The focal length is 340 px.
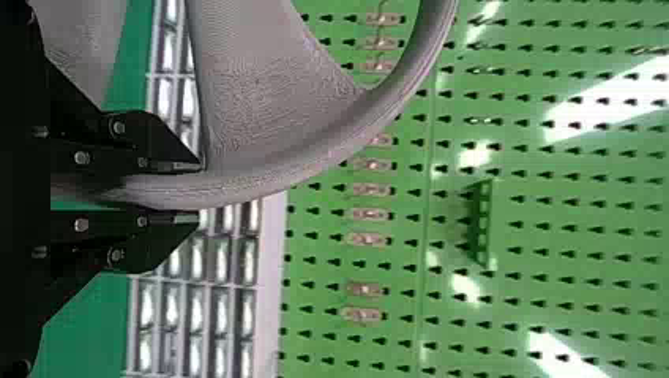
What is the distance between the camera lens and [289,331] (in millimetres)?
688

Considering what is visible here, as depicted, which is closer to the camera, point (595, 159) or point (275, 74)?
point (275, 74)

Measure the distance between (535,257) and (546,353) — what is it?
18.5 cm

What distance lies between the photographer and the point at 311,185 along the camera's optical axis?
69.5 centimetres

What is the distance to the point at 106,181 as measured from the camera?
0.120 meters

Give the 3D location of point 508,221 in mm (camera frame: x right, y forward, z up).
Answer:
(334, 657, -56)

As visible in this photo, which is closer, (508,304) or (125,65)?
(125,65)

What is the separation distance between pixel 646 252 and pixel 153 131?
2.744 feet

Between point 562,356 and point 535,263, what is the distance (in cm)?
18.8

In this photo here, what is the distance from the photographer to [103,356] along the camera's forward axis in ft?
1.672

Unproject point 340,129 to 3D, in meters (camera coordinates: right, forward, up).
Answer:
(0.002, 0.145, 0.027)

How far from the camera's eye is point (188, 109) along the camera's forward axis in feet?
1.833

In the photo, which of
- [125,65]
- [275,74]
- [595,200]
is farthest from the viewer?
[595,200]

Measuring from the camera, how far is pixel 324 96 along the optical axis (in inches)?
6.26

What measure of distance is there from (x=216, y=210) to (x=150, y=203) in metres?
0.441

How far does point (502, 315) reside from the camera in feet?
2.144

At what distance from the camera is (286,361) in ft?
2.259

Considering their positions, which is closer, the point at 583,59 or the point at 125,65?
the point at 125,65

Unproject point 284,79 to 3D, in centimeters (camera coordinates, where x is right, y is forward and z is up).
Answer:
(-2.3, 15.2, 5.1)

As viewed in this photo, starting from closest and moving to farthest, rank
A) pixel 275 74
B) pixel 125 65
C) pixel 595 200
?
pixel 275 74, pixel 125 65, pixel 595 200

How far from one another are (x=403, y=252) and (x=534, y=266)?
251 millimetres

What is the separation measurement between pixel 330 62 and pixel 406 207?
21.24 inches

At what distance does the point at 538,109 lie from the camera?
65.8 cm
